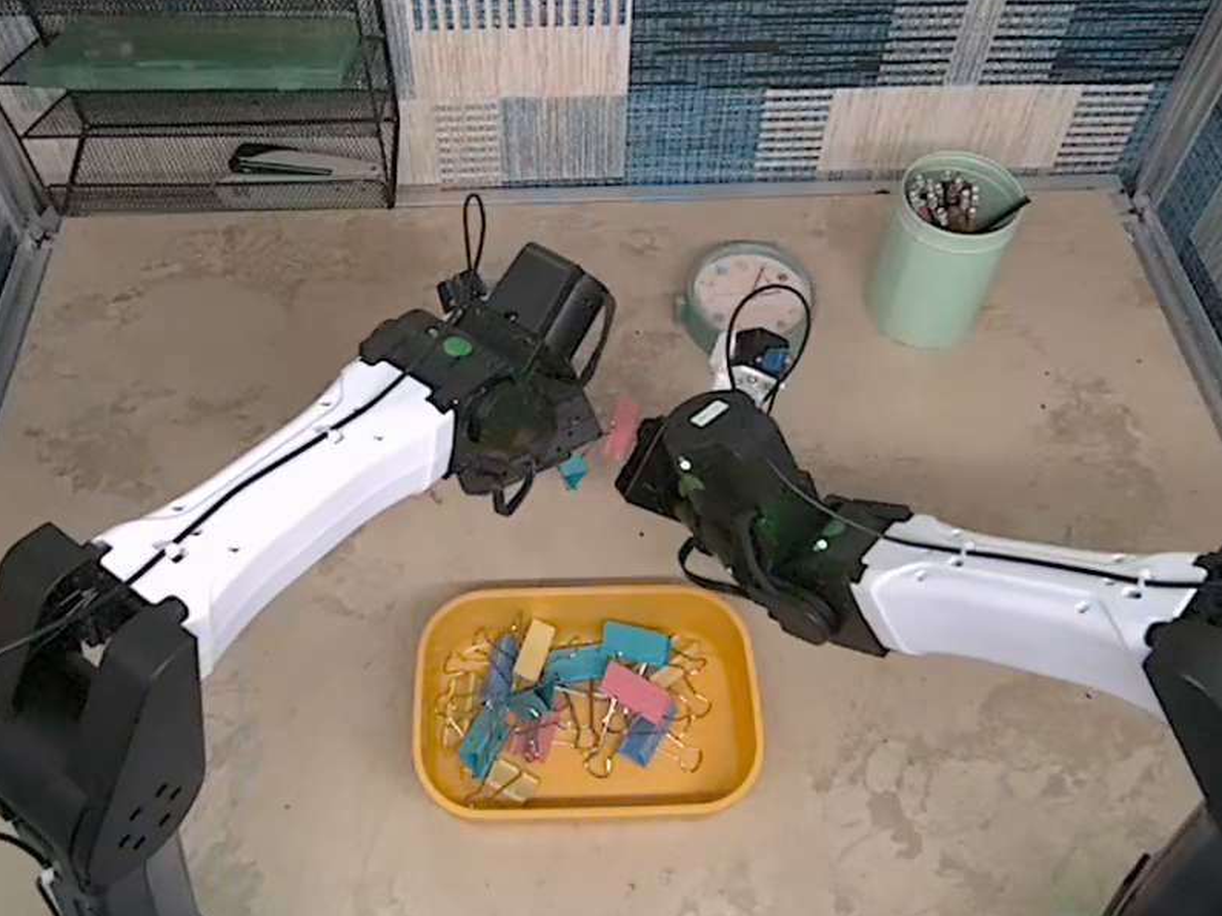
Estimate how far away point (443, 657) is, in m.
0.896
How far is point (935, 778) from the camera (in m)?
0.859
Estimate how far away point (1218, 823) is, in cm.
49.3
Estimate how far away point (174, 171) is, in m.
1.223
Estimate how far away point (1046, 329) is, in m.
1.122
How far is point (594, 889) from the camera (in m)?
0.817
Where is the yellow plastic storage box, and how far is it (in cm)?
(534, 704), 83.7 cm
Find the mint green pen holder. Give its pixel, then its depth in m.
(933, 286), 1.053 m
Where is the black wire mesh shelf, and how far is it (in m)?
(174, 34), 1.091 m
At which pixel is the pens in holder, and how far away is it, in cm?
(952, 203), 97.7 cm
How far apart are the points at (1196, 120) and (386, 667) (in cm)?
94.9
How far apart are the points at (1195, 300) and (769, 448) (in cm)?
73.7
